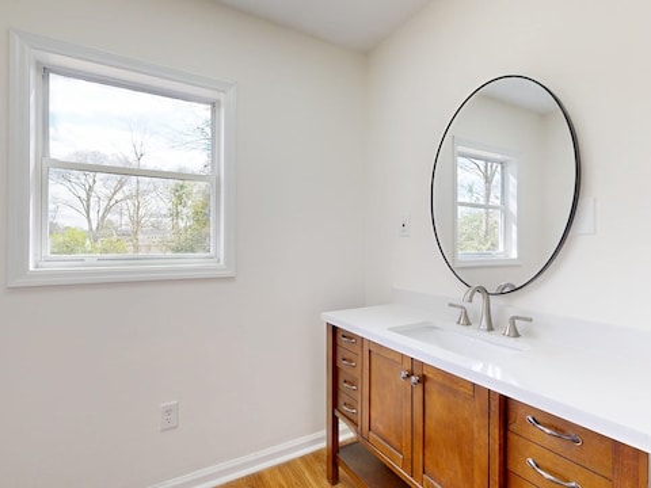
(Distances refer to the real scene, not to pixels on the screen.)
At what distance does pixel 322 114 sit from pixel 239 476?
2066mm

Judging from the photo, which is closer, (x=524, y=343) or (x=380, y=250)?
(x=524, y=343)

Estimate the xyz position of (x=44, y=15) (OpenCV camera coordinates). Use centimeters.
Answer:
(-117, -94, 136)

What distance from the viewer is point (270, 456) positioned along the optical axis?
6.26 ft

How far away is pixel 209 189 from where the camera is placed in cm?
184

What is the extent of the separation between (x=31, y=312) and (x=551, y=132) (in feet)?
7.13

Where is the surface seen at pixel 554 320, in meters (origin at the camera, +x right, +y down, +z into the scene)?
(0.85, 0.29, 1.37)

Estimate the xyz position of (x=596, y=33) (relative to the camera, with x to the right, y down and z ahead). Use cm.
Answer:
(92, -73, 127)

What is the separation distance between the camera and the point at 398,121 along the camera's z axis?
2.07m

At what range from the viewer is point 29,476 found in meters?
1.35

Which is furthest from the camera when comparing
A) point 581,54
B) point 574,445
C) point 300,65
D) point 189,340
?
point 300,65

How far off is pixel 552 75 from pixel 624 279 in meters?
0.79

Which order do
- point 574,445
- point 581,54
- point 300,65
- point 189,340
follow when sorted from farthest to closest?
point 300,65 > point 189,340 > point 581,54 > point 574,445

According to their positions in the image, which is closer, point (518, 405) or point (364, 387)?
point (518, 405)

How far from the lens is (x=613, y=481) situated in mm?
825

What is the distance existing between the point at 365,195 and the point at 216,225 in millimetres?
985

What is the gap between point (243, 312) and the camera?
1.84 m

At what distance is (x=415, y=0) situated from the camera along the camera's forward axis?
5.95 feet

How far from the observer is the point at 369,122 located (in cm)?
229

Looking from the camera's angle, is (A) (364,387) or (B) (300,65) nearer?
(A) (364,387)

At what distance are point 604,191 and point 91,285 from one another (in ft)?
6.63

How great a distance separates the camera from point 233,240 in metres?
1.80

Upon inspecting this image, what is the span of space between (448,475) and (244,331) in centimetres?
111
